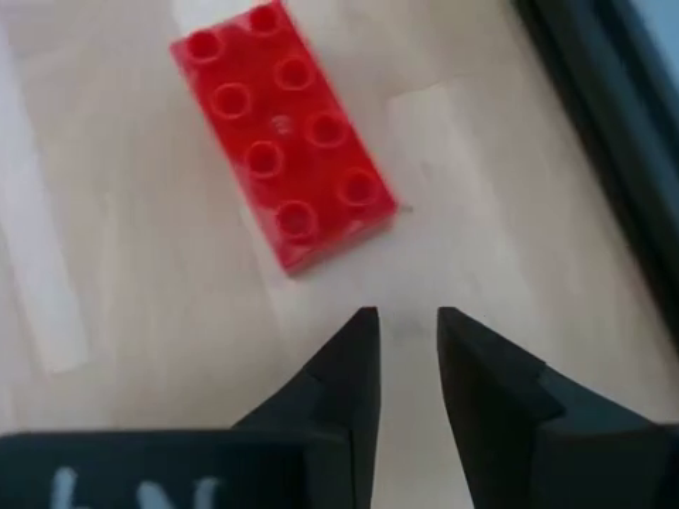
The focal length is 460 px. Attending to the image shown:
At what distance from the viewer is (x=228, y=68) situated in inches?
4.58

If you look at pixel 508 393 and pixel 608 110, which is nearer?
pixel 508 393

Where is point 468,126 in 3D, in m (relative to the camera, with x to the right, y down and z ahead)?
(0.038, -0.038, 0.133)

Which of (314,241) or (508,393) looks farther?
(314,241)

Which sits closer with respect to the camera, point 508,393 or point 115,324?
point 508,393

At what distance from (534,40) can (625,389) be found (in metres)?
0.106

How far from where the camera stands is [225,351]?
0.122 metres

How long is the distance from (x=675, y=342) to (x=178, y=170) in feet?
0.479

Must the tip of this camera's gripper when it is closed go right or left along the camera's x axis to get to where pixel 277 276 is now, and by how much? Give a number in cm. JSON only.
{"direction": "left", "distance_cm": 3.3}

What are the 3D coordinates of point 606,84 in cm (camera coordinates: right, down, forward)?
(7.4, -4.7, 12.2)

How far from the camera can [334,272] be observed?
0.412 ft

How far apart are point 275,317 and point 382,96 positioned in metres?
0.071

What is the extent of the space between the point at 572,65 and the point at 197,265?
121mm

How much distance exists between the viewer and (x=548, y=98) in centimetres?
13.5

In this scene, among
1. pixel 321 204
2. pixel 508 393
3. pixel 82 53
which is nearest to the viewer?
pixel 508 393

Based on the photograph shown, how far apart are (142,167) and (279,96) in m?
0.046

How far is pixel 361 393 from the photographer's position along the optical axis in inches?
2.64

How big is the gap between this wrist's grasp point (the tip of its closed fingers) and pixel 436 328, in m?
0.017

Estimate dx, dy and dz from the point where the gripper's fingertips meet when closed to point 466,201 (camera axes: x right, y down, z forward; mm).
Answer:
(19, -34, 21)

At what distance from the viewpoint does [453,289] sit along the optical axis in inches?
4.91

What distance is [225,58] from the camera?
4.59 inches

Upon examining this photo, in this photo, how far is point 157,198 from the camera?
0.129 meters

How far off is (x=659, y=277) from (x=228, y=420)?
0.122 meters

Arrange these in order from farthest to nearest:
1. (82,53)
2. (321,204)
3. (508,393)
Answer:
1. (82,53)
2. (321,204)
3. (508,393)

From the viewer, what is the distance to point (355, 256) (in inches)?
4.98

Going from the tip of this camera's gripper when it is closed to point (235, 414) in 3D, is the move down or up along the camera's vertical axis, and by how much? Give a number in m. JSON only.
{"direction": "down", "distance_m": 0.023}

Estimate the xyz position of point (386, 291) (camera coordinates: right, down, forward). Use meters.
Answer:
(0.013, 0.010, 0.125)
